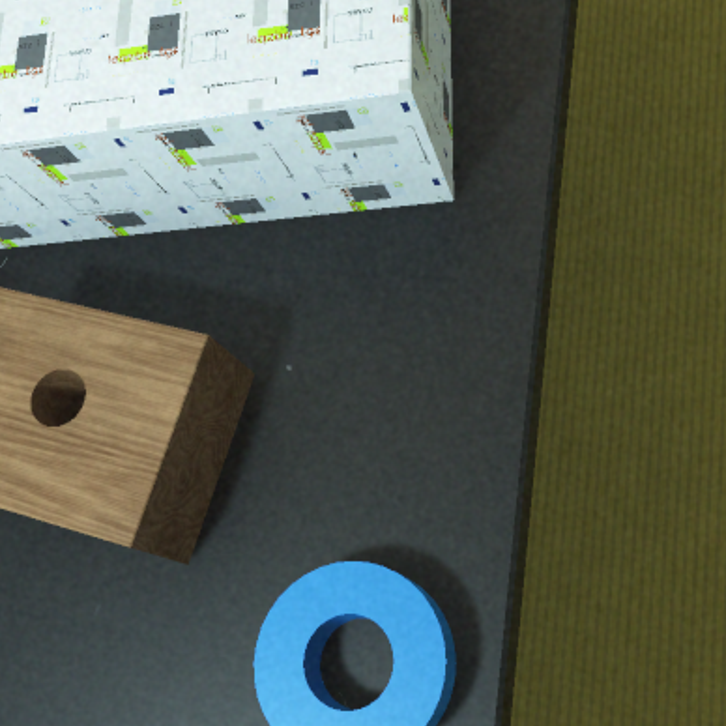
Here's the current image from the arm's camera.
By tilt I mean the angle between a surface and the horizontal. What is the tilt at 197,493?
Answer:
90 degrees
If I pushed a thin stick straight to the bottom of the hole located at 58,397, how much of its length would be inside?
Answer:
1 inch
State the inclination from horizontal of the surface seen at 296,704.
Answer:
0 degrees
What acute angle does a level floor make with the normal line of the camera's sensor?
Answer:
66 degrees
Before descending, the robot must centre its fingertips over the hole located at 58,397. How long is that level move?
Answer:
8 inches
